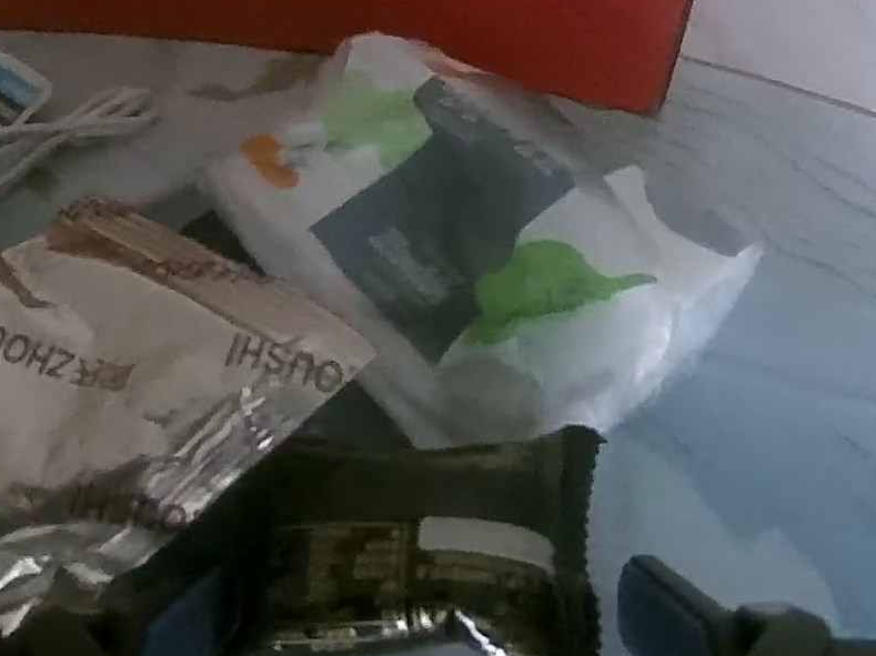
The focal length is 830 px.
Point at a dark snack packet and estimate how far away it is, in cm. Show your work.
Position in the image: (418, 547)
Opposite edges: (266, 535), (586, 569)
Span in pixels = √((586 − 266)² + (569 − 535)²) = 322 px
Physical span ≈ 5.7 cm
Depth = focal length × physical span ÷ span in pixels = 830 × 5.7 ÷ 322 = 14.7 cm
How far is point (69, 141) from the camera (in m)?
0.236
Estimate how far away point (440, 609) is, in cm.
13.4
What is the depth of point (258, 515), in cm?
14.4
